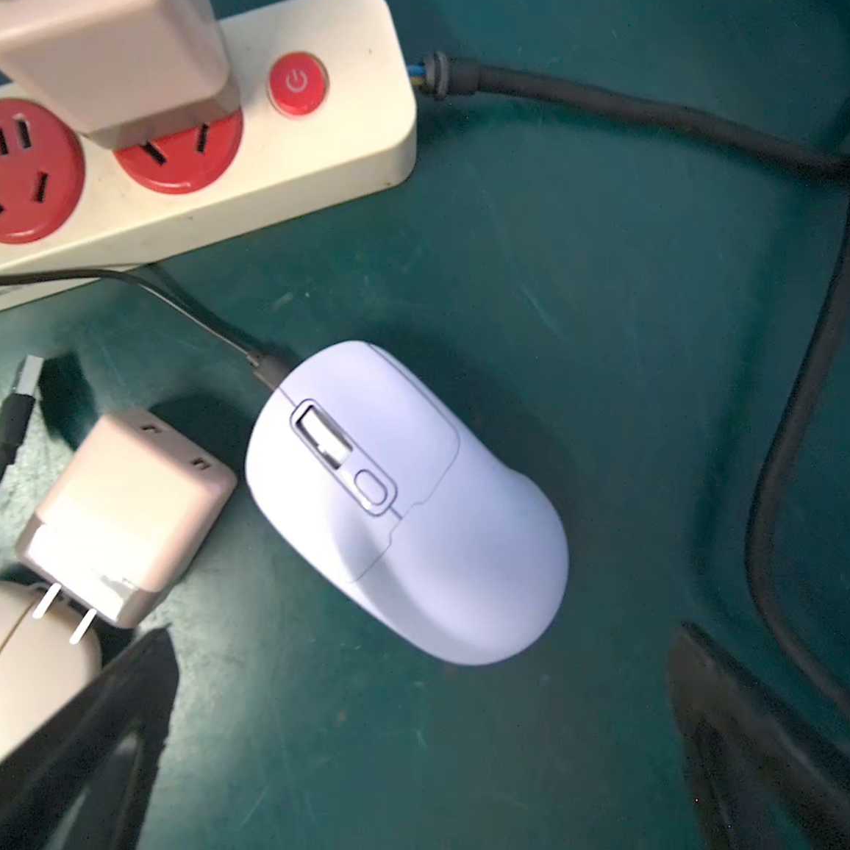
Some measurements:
Which piece, right or left, would the adapter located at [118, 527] land in if the picture were sliced top to bottom at a point between the adapter and the power strip?
Answer: Left.
For the quickest grab of the adapter, should the gripper parked at the left or right edge of the picture be used?
Answer: Left.
Which of the adapter or the power strip leaves more empty space between itself and the top of the image?
Answer: The adapter.
